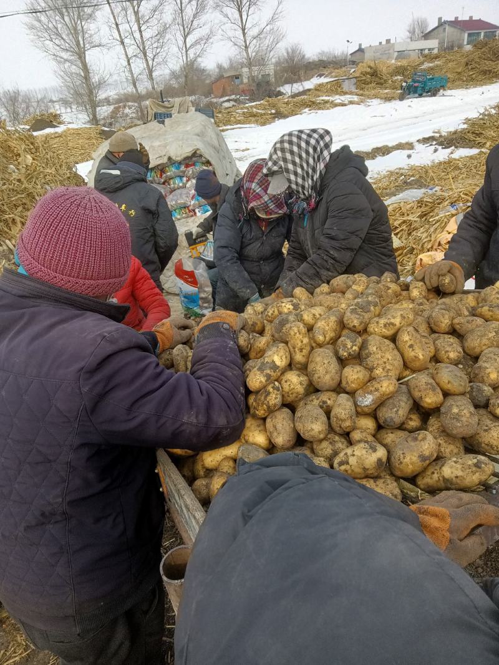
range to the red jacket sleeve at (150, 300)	2.08 m
